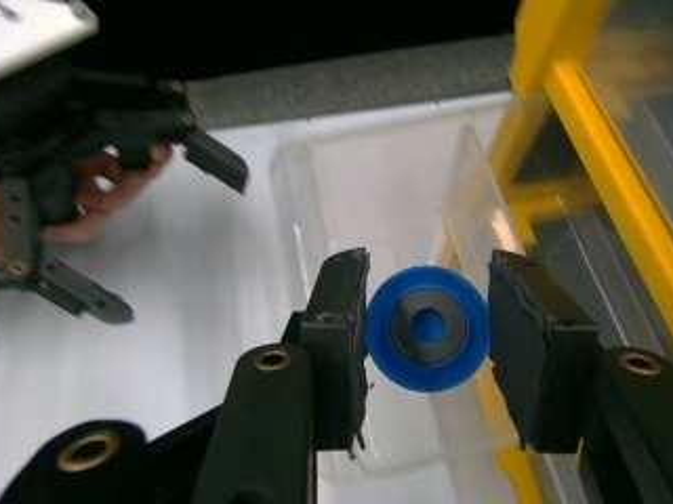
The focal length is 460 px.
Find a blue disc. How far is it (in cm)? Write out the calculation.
Location: (427, 309)
Opposite edges: (427, 265), (427, 391)
Apparent size = 391 - 265 = 126 px
Real size ≈ 2.4 cm
Depth = focal length · real size / apparent size = 460 · 2.4 / 126 = 8.8 cm
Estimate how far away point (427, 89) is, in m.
1.047
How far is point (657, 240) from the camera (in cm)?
13.8
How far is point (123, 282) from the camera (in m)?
0.345
